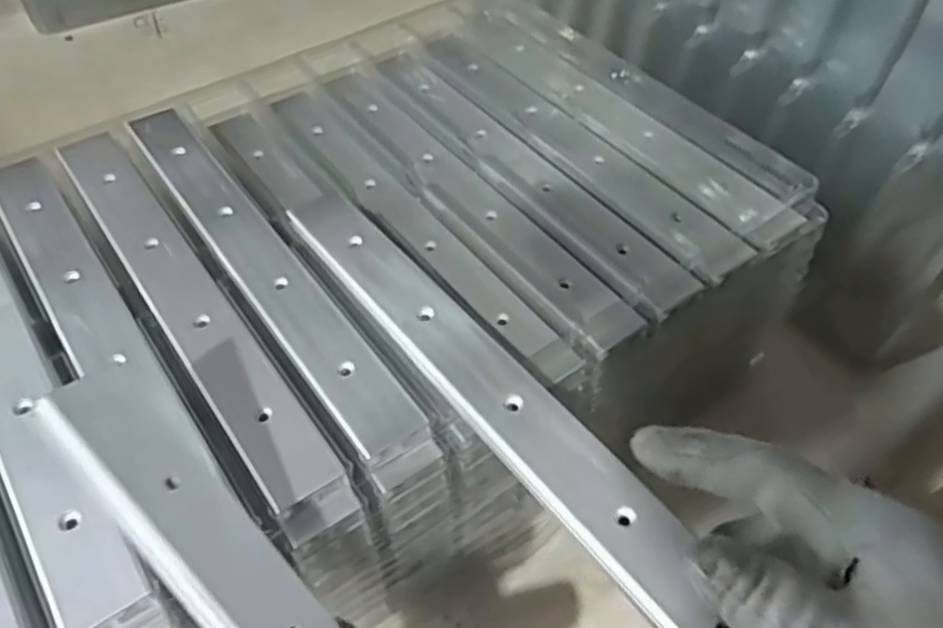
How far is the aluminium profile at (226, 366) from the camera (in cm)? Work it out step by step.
Edges: (89, 137), (329, 529)
True span ≈ 21.3 cm
Span in the image = √((329 − 89)² + (529 − 137)²) = 460 px
Focal length ≈ 740 px
Depth = focal length × true span ÷ span in the image = 740 × 21.3 ÷ 460 = 34.3 cm
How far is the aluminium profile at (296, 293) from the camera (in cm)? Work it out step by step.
Edges: (155, 113), (404, 457)
True span ≈ 20.5 cm
Span in the image = √((404 − 155)² + (457 − 113)²) = 425 px
Depth = focal length × true span ÷ span in the image = 740 × 20.5 ÷ 425 = 35.7 cm
